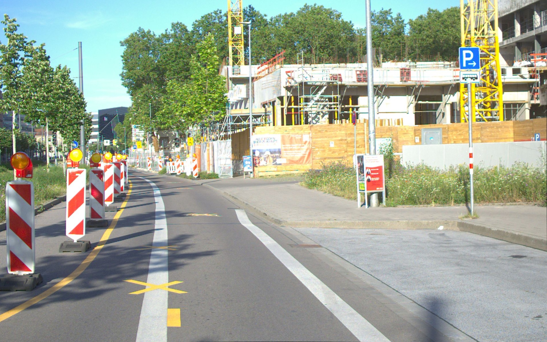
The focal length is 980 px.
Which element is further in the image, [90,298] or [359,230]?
[359,230]

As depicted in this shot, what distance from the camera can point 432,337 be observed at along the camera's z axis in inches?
326

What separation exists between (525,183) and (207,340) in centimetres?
1511

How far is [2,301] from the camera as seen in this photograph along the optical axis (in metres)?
9.92

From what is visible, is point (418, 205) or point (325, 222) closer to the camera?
point (325, 222)

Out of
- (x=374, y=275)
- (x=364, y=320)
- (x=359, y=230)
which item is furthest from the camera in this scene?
(x=359, y=230)

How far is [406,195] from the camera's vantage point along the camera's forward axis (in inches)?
946

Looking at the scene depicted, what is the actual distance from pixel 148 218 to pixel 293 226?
411cm

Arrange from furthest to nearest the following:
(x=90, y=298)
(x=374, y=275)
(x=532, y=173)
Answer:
(x=532, y=173) > (x=374, y=275) > (x=90, y=298)

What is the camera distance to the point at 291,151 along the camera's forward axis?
54241mm

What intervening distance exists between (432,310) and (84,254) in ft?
22.0

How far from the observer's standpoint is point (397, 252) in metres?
14.6

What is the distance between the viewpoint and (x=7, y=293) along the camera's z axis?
1050 cm

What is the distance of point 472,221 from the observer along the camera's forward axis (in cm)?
1781

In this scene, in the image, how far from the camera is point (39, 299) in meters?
10.1

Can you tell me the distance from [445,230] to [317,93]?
54.2 metres

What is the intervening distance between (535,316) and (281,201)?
746 inches

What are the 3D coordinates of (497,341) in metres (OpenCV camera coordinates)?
(1.83, 1.40, 7.92)

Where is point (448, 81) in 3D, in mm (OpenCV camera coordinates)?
(13218, -6395, 72993)

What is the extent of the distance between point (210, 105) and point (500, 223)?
44395 millimetres

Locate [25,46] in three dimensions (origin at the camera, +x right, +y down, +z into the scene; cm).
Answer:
(-830, -405, 3286)

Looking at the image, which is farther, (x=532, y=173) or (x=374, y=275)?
(x=532, y=173)

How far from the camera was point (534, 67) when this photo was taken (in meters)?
75.7
